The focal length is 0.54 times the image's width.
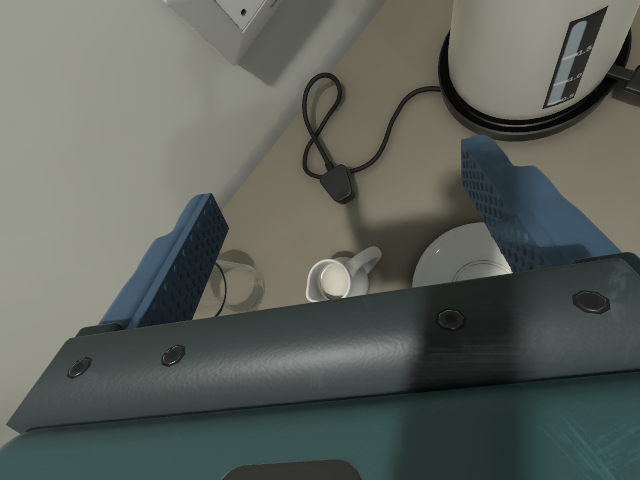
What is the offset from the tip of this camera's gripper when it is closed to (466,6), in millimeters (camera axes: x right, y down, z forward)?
(108, -160, 126)

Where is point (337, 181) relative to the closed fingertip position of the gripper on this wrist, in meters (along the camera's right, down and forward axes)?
(0.016, -0.049, 0.284)

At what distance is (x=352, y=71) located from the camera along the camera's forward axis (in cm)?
48.5

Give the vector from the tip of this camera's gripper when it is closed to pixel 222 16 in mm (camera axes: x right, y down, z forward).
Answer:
(-93, -178, 167)

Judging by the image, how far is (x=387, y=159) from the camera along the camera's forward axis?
45.3 cm

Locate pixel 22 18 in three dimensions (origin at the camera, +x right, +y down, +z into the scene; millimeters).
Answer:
(-216, -161, 259)

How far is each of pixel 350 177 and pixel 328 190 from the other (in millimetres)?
32

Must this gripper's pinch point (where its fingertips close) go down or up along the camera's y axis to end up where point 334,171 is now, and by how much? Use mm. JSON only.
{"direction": "up", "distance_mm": 62}

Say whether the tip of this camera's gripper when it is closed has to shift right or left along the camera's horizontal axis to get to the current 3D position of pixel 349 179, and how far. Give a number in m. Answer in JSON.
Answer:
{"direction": "right", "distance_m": 0.030}

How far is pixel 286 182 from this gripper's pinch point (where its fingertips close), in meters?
0.363

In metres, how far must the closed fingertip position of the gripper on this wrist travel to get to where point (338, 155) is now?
0.341

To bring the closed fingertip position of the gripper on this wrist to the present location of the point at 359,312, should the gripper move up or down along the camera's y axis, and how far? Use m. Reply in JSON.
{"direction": "down", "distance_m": 0.035}

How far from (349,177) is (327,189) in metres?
0.031

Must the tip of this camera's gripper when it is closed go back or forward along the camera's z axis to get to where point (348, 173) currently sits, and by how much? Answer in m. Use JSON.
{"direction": "forward", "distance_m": 0.285}

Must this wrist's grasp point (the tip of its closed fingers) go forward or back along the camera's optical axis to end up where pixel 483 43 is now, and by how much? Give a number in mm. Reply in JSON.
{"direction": "forward", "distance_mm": 143}

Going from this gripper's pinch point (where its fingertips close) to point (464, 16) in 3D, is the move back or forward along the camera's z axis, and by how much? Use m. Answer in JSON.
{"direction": "forward", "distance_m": 0.137}

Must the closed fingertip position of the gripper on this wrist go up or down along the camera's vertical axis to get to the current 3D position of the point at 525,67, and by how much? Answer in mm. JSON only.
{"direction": "up", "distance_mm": 121}

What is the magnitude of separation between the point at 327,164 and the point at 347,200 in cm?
5.3

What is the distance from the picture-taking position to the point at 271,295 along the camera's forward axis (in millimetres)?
495

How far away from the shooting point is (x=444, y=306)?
6.1cm
